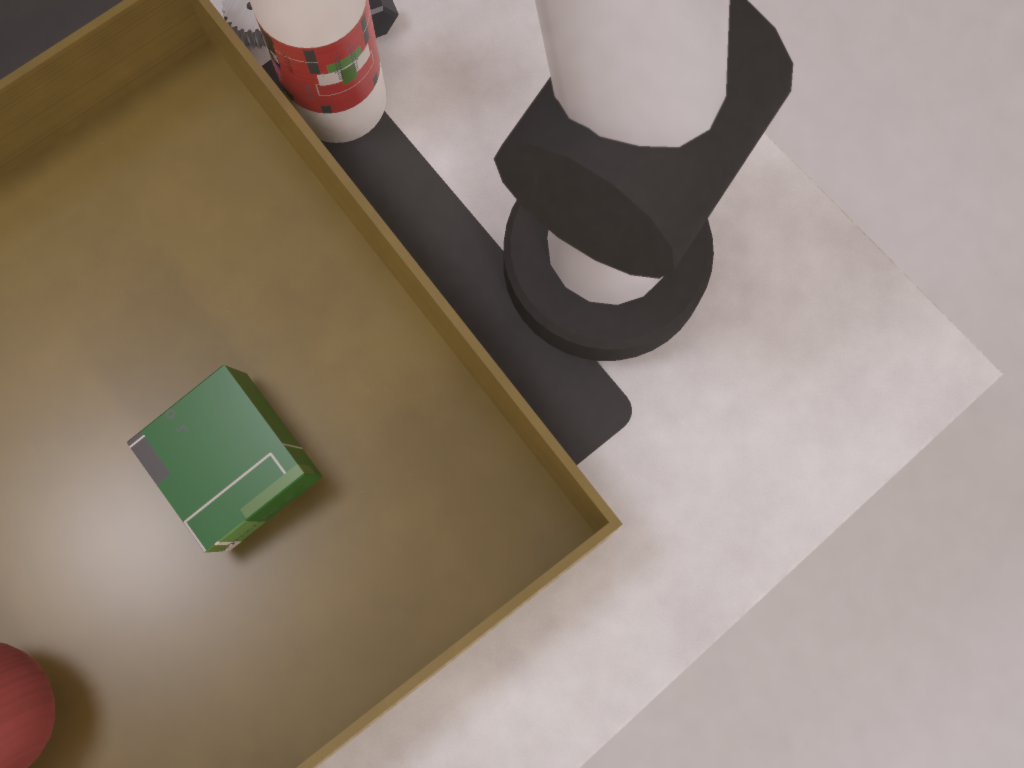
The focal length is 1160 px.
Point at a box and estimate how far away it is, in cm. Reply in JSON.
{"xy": [224, 459], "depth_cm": 62.4}
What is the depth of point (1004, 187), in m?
1.438
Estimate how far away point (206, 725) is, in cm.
63.3
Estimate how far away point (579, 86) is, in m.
0.436
